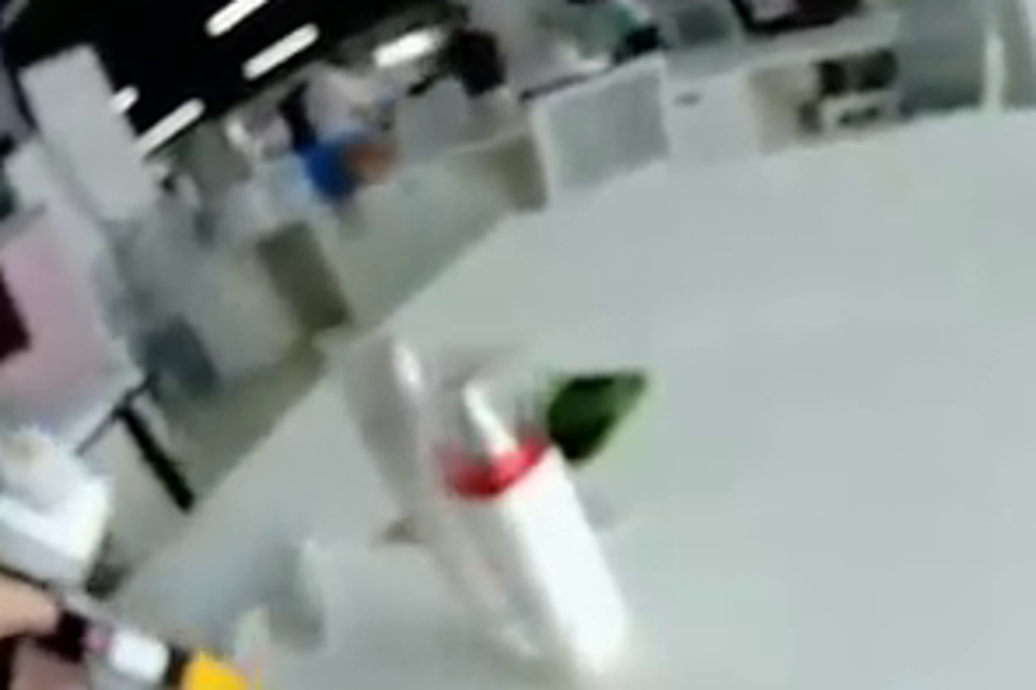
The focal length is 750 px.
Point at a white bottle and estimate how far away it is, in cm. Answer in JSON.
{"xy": [516, 506], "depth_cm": 29.1}
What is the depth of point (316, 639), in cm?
46.2
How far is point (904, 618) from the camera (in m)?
0.290
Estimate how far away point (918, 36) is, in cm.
169.7
